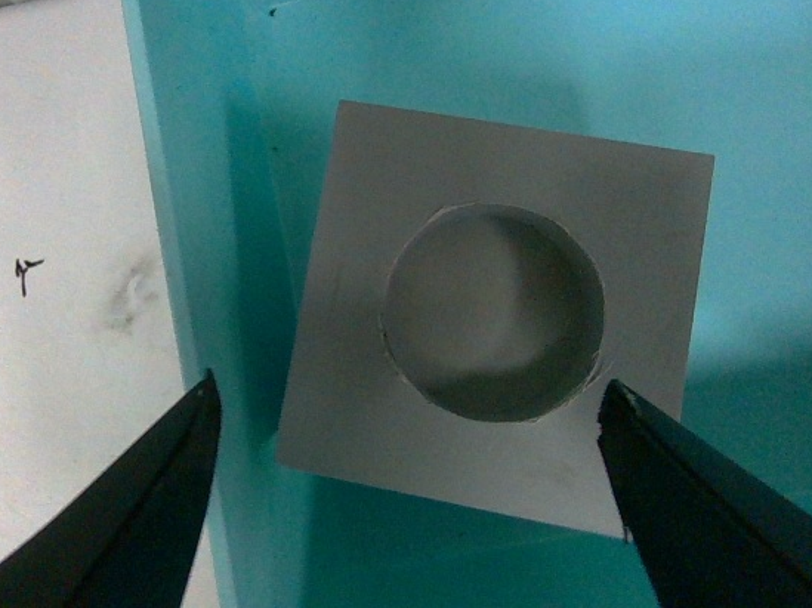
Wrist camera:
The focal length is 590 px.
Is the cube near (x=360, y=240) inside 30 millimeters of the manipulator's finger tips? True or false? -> false
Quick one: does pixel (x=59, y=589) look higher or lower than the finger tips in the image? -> lower
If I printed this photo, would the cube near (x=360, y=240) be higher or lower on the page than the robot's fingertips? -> higher
